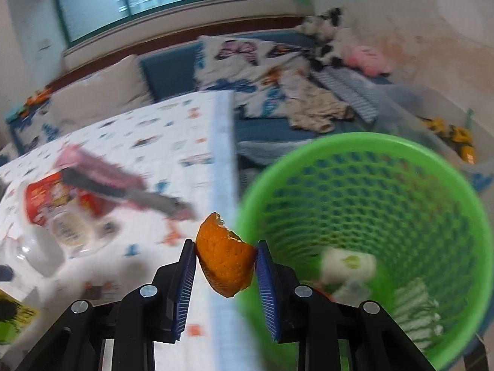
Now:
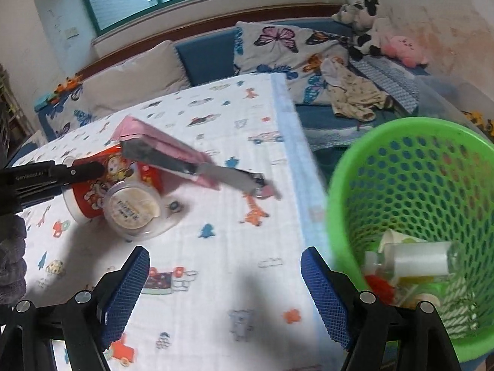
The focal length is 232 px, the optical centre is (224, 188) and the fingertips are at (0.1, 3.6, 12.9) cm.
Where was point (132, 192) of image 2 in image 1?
[69, 215]
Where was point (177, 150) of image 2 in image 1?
[109, 177]
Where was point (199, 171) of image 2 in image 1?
[128, 196]
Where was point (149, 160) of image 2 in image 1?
[85, 187]
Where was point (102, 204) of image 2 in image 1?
[48, 225]
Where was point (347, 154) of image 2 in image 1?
[263, 177]
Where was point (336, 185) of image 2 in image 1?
[250, 207]
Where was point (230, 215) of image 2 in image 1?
[151, 236]
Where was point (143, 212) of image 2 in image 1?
[82, 232]
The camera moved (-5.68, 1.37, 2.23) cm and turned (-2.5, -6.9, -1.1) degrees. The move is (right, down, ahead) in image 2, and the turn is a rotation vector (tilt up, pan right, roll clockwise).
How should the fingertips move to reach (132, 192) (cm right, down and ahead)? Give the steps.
Match in image 1: (69, 215)
Lens distortion: too large to triangulate
Depth ≈ 21.2 cm
Right of the camera ≈ -8.9 cm
Down from the camera ≈ 0.4 cm
From the fingertips = (right, down, depth) − fingertips = (-8.9, 0.4, 21.2) − (0.1, 3.6, 12.9) = (-9.0, -3.2, 8.3) cm
If I closed now, would that point be between the fingertips? no
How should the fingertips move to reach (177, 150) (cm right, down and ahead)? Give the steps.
Match in image 1: (109, 177)
Lens distortion: too large to triangulate
Depth ≈ 24.4 cm
Right of the camera ≈ -5.1 cm
Down from the camera ≈ -4.1 cm
From the fingertips = (right, down, depth) − fingertips = (-5.1, -4.1, 24.4) − (0.1, 3.6, 12.9) = (-5.2, -7.7, 11.5) cm
If I closed now, would that point be between the fingertips? no
